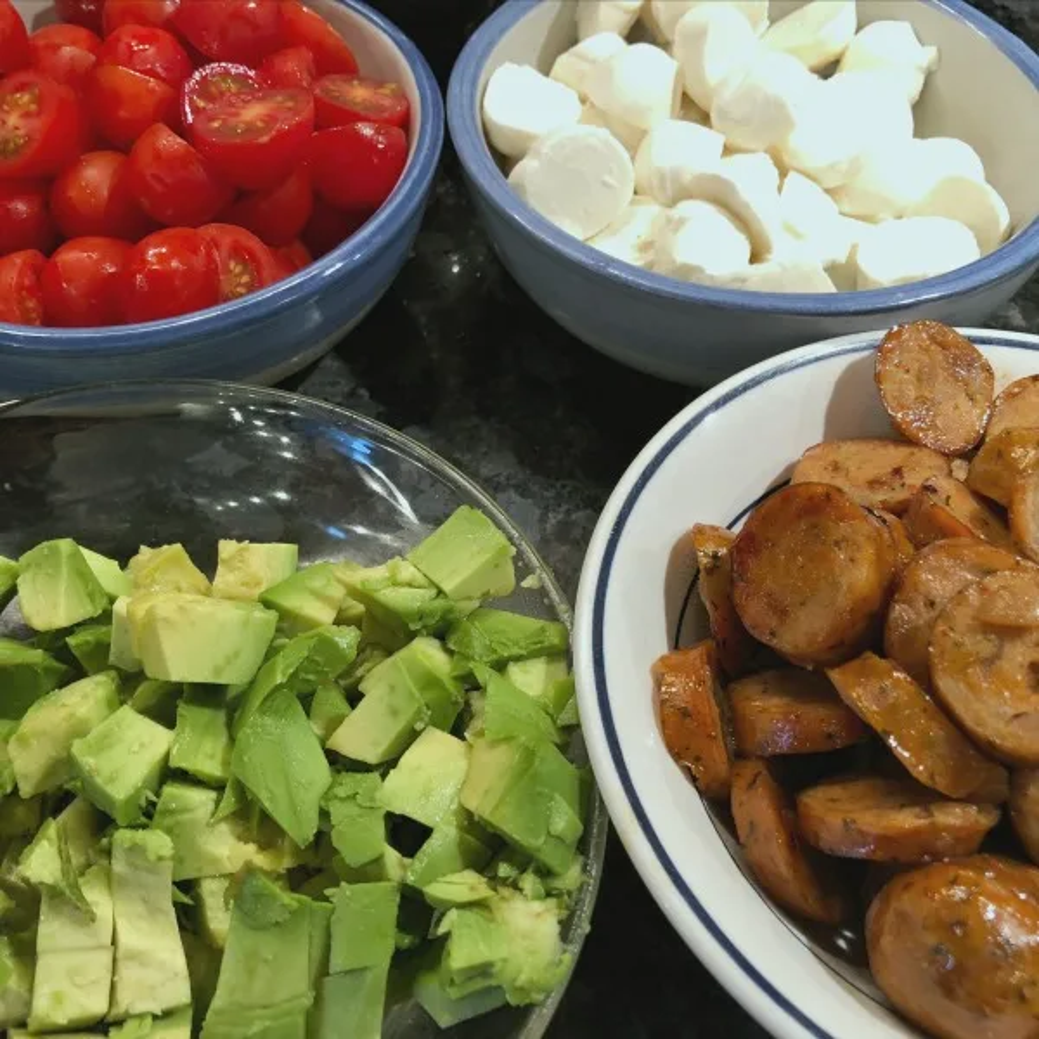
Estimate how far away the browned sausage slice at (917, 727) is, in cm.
20.3
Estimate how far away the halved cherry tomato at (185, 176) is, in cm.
29.9
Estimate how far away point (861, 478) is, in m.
0.25
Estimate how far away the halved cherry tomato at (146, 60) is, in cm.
31.5
